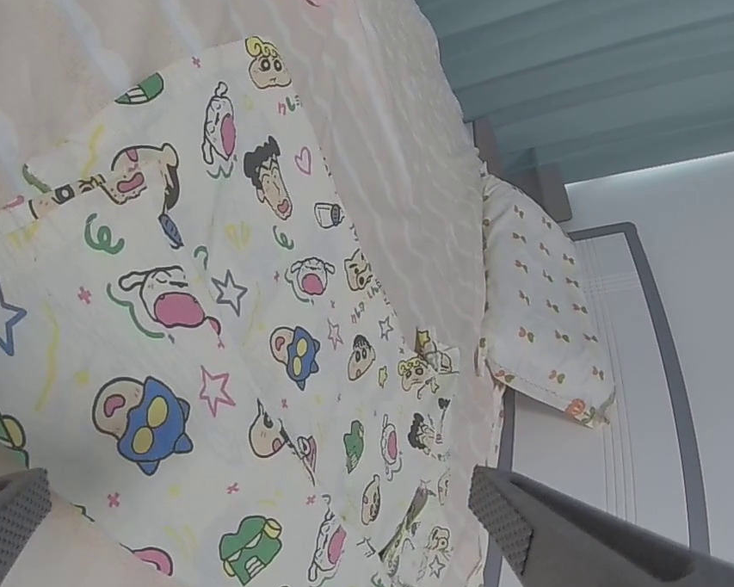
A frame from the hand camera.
Looking through the camera, the spot at pixel [522, 169] is about 1.719 m away.
The photo places the spot at pixel [568, 188] at a depth of 1.714 m.
The range from the camera to the spot at pixel [525, 377] is 0.983 m.
Seen from the camera, of the spot at pixel [287, 441] and the spot at pixel [1, 77] the further one is the spot at pixel [287, 441].
Of the spot at pixel [486, 39] and the spot at pixel [128, 377], the more distant from the viewpoint is the spot at pixel [486, 39].
